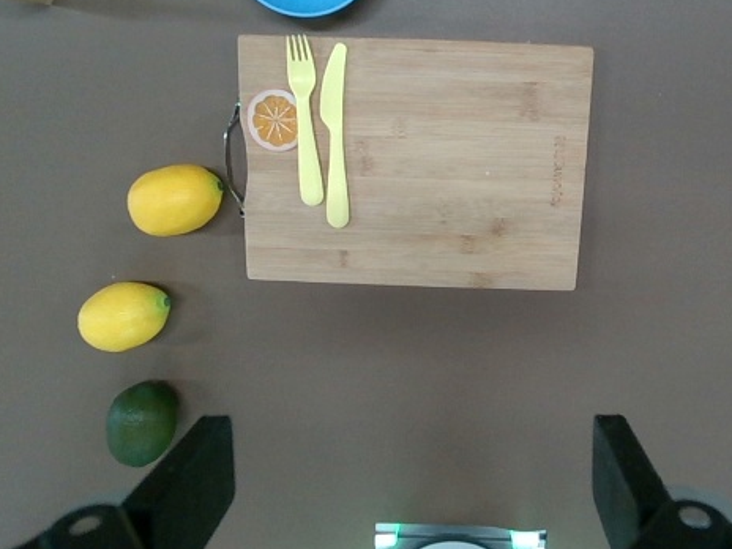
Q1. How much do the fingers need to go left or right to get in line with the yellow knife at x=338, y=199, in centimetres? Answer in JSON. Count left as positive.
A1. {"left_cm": 10.1}

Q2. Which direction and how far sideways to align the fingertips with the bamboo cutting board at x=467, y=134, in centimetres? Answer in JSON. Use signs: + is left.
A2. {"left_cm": -2.3}

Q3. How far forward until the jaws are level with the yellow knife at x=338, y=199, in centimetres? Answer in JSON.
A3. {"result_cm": 43.0}

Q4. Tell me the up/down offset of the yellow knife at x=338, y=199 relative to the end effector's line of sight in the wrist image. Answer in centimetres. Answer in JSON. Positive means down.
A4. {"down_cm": -2.3}

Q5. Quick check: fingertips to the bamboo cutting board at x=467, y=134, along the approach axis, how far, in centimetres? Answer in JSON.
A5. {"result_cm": 42.5}

